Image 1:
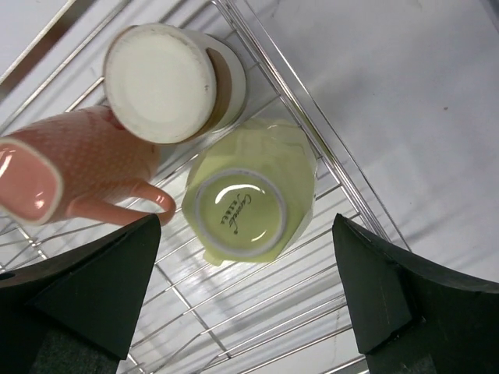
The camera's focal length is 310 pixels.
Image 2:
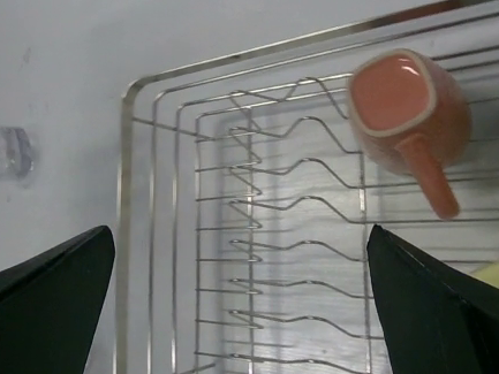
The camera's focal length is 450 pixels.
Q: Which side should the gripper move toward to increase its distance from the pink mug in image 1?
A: right
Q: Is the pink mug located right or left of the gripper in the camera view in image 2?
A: right
